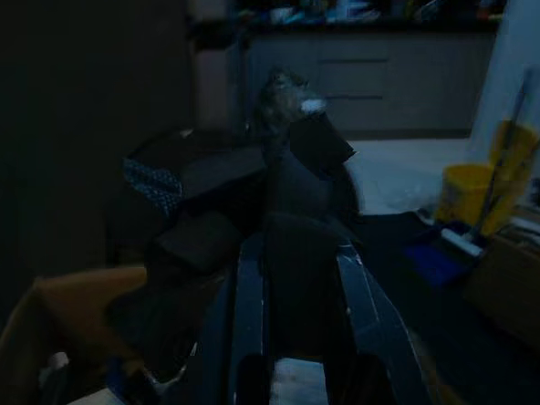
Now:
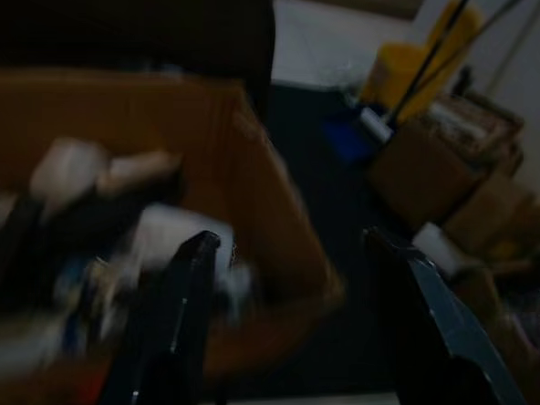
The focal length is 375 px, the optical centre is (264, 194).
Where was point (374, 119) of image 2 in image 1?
[456, 238]
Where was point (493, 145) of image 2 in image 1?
out of view
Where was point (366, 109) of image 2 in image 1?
[445, 230]
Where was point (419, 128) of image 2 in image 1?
[507, 243]
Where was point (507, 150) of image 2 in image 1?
out of view
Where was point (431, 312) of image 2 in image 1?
on the gripper
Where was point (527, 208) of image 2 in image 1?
out of view
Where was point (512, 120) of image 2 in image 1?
out of view
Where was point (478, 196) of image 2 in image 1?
out of view
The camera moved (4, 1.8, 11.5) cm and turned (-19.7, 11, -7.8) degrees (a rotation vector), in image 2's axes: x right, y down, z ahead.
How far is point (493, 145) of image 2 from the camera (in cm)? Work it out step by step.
Same point in image 1: out of view, so can't triangulate
Estimated depth ≈ 97.8 cm
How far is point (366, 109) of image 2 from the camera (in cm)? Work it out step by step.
Same point in image 1: (445, 230)
Lens distortion: small
Without the rotation = (445, 230) rotated by (19.7, -11, 7.8) degrees = (367, 120)
Parallax in y = 120 - 109 = 11 px
Pixels from centre = 120 - 194 = -74 px
Depth = (focal length × move down - pixels from centre × move ahead) / parallax = (375 × 1.8 - (-74) × 11.5) / 11 = (675 - (-851)) / 11 = 1526 / 11 = 138.7 cm
